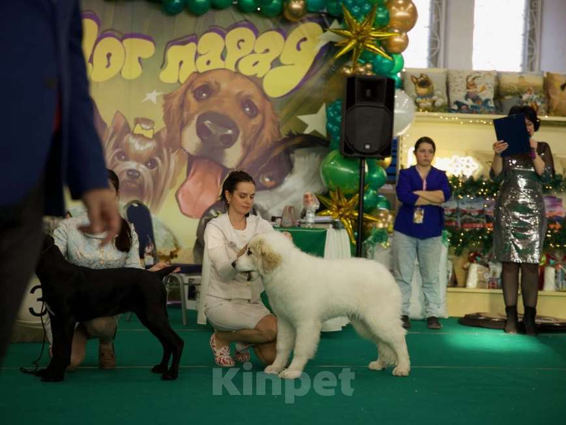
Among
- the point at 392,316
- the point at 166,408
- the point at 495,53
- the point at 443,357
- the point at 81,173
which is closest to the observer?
the point at 81,173

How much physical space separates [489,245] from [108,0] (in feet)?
15.9

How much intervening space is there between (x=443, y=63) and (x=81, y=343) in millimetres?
8454

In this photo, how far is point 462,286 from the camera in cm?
819

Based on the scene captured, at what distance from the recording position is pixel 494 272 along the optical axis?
26.3 ft

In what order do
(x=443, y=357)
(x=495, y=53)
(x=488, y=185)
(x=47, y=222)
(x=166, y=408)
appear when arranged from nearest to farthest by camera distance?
(x=166, y=408)
(x=443, y=357)
(x=47, y=222)
(x=488, y=185)
(x=495, y=53)

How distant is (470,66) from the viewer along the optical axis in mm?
11470

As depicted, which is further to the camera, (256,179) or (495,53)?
(495,53)

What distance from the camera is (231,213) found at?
15.1ft

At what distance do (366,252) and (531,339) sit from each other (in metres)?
1.87

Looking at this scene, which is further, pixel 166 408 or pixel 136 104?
pixel 136 104

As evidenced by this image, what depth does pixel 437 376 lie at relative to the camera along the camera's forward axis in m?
4.52

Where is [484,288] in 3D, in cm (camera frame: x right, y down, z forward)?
(207, 79, 797)

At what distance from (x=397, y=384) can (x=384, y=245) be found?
3.36 metres

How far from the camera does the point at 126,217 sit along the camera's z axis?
25.6 feet

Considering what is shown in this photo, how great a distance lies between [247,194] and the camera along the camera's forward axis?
14.7 ft

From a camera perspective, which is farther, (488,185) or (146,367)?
(488,185)

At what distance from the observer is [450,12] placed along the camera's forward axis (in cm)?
1153

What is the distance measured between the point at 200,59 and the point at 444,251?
3417 mm

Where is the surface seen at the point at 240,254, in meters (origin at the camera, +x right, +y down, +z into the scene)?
(-0.23, 0.23, 4.23)

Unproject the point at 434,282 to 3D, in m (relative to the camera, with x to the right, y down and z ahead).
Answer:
(1.38, 0.63, 7.03)

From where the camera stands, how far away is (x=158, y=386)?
397 centimetres

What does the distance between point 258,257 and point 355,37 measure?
14.4 ft
